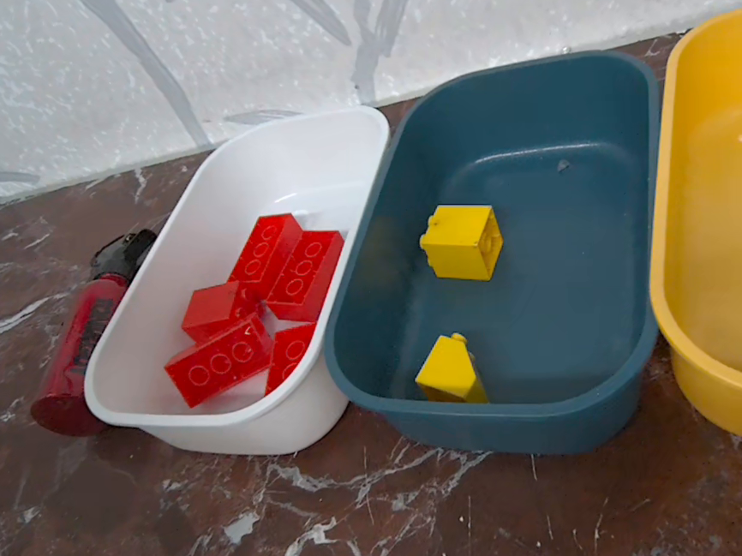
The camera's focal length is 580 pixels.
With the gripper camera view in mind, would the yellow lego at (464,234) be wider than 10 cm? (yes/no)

No

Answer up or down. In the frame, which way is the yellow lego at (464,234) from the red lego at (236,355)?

Up

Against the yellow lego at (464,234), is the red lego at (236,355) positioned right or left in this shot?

Left

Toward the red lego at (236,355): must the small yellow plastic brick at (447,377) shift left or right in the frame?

Left

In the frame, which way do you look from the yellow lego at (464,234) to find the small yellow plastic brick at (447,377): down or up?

Down

